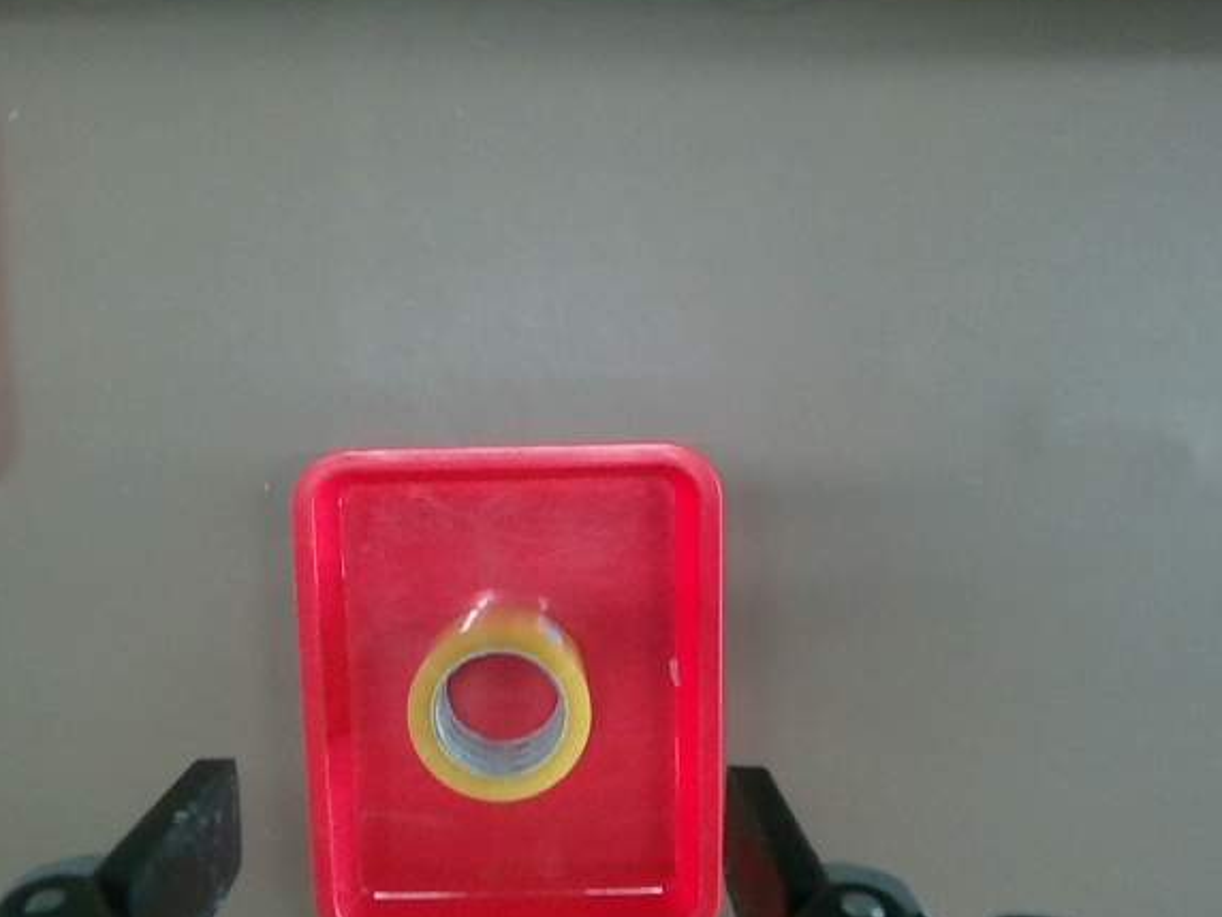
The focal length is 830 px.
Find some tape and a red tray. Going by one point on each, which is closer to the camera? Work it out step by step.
Tape: pixel (483, 768), depth ~ 51.1 cm
Red tray: pixel (603, 864), depth ~ 56.3 cm
Compare the depths: 51.1 < 56.3
Closer: tape
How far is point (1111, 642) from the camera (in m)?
0.545
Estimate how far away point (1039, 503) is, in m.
0.536
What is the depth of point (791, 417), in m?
0.531
